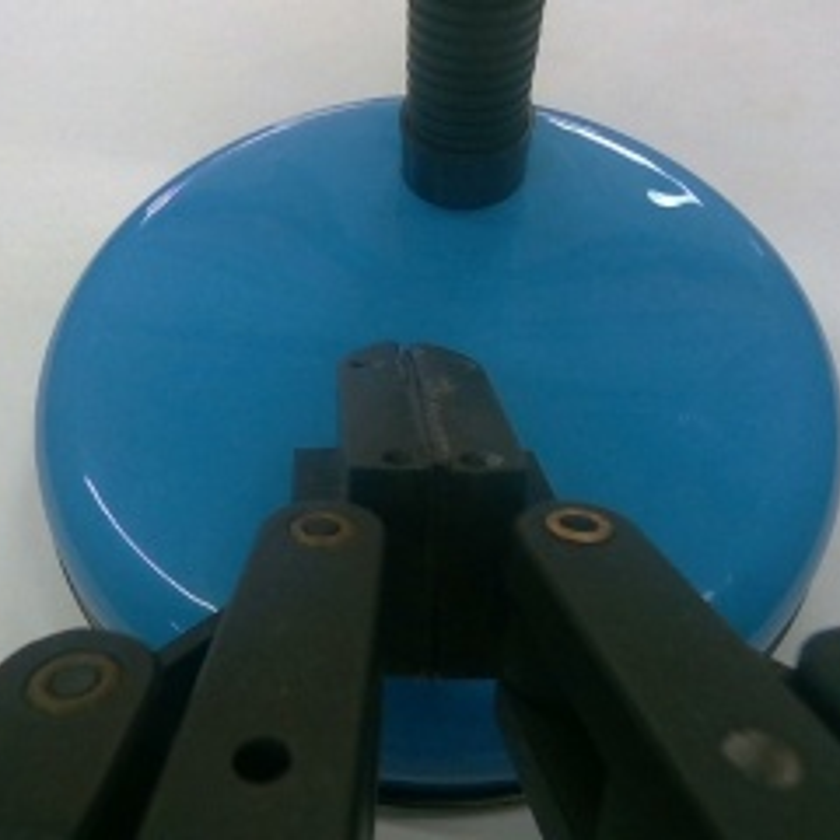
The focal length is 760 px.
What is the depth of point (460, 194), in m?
0.145
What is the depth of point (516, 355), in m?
0.128
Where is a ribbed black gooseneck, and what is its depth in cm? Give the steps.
Location: (467, 78)
Opposite edges: (404, 101), (530, 106)
Apparent span = √((530 − 404)² + (106 − 101)²) = 126 px
True span ≈ 2.3 cm
Depth = focal length × true span / apparent span = 760 × 2.3 / 126 = 13.9 cm
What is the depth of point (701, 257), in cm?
13.9
